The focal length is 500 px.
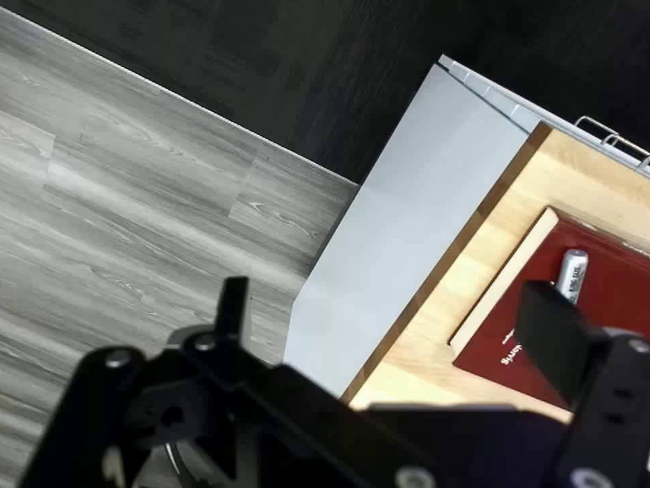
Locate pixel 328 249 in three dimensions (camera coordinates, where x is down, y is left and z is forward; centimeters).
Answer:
(1.7, -0.9, 144.7)

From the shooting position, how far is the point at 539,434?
9.3 cm

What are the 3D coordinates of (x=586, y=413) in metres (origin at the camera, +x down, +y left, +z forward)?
(0.030, -0.046, 0.090)

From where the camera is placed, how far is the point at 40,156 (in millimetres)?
1440

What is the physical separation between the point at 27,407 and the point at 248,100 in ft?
5.072

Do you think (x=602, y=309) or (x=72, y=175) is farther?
(x=72, y=175)

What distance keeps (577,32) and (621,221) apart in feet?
3.144

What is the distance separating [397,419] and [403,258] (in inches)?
25.55

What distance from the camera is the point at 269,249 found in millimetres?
1562

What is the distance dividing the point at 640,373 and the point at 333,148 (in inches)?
52.60

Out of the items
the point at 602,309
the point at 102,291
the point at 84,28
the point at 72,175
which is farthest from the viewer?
the point at 102,291

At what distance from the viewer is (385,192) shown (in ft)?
3.588

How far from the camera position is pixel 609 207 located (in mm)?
518

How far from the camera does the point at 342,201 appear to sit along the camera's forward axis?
1.484m

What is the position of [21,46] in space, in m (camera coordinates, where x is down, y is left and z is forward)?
(-0.537, 0.825, 1.301)

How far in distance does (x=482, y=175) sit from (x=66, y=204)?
1.346 meters

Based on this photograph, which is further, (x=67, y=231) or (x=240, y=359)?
(x=67, y=231)

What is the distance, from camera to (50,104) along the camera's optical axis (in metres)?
1.370

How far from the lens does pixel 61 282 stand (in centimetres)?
164.5

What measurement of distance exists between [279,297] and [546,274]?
119.8 cm

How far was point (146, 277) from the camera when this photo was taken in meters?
1.623

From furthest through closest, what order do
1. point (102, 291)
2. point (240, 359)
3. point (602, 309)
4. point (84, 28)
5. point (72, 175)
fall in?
point (102, 291)
point (72, 175)
point (84, 28)
point (602, 309)
point (240, 359)
